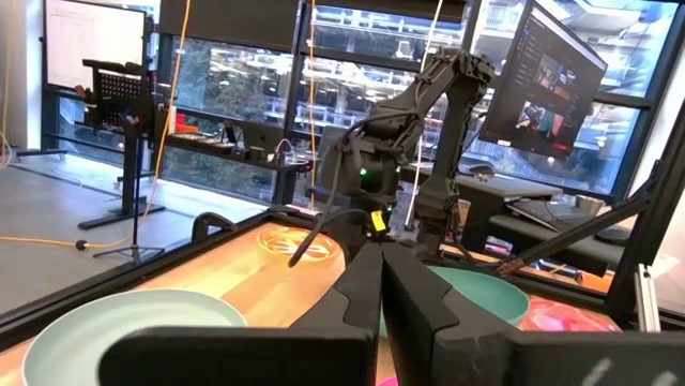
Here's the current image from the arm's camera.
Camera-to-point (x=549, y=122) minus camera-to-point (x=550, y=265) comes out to two hundred eighty-three millimetres.
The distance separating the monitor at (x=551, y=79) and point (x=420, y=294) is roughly one thousand two hundred six millimetres.
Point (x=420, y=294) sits seventy-one millimetres from the camera.
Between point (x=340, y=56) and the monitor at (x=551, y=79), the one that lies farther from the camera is point (x=340, y=56).
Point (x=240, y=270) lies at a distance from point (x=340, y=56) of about three thousand one hundred seventy-five millimetres.
